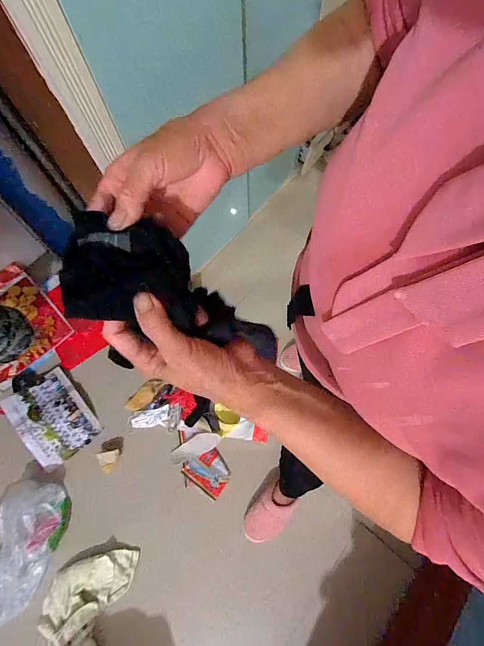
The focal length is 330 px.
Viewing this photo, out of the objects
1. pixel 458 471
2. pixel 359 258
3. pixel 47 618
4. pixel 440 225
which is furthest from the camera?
pixel 47 618

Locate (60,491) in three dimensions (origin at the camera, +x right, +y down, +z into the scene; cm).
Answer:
(-57.9, 54.0, 114.4)

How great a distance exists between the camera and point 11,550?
1.07 m

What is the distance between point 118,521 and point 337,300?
1206mm

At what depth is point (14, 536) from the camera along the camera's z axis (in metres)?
1.07

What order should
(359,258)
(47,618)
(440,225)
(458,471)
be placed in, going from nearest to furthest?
1. (440,225)
2. (458,471)
3. (359,258)
4. (47,618)

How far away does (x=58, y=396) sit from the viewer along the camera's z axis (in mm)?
1255

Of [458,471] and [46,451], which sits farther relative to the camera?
[46,451]

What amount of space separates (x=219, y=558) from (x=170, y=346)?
1179 mm

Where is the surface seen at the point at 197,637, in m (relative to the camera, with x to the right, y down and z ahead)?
(-0.127, 0.952, 1.061)

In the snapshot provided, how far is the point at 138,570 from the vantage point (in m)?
1.10

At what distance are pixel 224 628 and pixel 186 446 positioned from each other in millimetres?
558

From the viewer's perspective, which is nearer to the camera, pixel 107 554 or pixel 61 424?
pixel 107 554

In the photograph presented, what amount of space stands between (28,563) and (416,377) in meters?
1.32

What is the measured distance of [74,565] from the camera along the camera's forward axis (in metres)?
1.07

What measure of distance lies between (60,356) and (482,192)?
1442 millimetres

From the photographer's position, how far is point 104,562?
3.577 feet

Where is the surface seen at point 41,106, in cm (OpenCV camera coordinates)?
(-51.5, -56.5, 88.0)

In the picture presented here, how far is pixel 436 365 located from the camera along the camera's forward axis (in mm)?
180

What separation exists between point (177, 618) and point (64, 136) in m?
1.46

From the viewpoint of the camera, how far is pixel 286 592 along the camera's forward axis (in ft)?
3.73

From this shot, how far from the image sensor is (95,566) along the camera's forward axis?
1.08 meters
